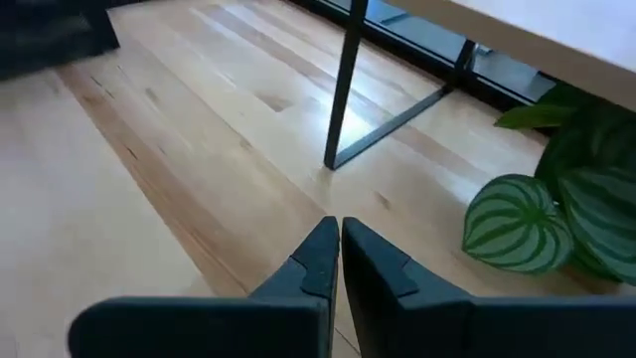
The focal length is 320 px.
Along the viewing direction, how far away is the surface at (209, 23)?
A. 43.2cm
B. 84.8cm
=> A
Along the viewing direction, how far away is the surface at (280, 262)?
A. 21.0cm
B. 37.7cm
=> A
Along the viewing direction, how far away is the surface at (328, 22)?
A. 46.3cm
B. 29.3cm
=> A
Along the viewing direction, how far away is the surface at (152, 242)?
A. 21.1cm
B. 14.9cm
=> A
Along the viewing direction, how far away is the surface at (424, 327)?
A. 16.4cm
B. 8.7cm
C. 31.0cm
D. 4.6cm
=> D
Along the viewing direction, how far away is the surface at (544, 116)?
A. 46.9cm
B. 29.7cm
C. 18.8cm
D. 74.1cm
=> C
